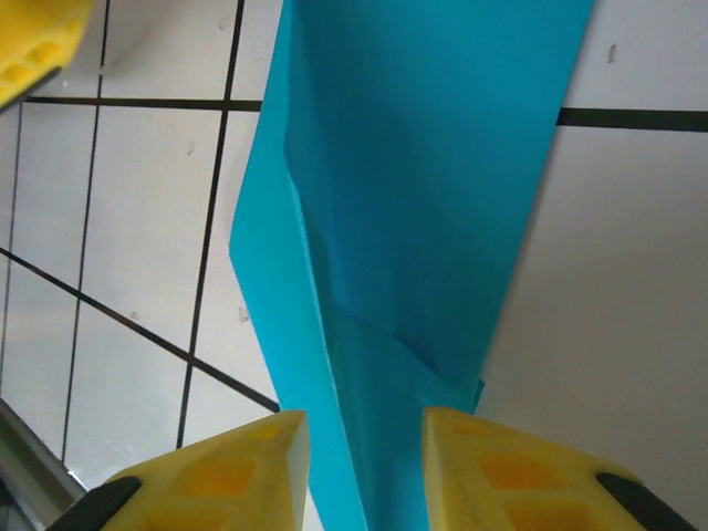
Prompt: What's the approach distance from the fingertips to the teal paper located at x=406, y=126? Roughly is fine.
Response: ~6 cm.

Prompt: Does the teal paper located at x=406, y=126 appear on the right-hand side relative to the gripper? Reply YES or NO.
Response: YES.

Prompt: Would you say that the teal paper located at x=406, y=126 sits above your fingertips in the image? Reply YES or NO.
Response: YES.

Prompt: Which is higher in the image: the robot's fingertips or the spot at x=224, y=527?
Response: The robot's fingertips.

